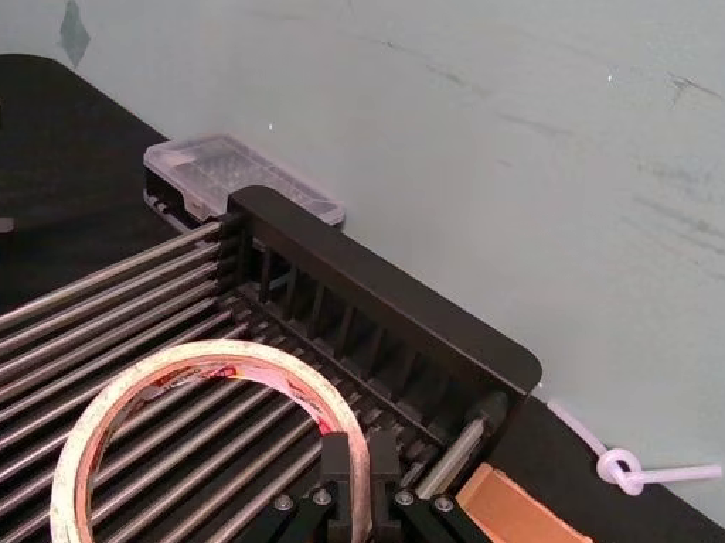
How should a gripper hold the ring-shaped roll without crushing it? Grip it gently across the thickness of its rim, using only as much force as needed.
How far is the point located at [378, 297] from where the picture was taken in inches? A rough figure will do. 12 inches from the camera.
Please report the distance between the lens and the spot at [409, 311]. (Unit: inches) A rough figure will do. I'd estimate 12 inches.
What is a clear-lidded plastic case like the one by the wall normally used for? Storing small items
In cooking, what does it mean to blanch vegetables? Boil briefly, then cool in ice water
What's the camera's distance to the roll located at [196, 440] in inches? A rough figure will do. I'd estimate 12 inches.
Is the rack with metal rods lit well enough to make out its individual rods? Yes, clearly enough
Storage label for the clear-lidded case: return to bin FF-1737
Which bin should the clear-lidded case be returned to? The clear-lidded case should be returned to bin FF-1737.
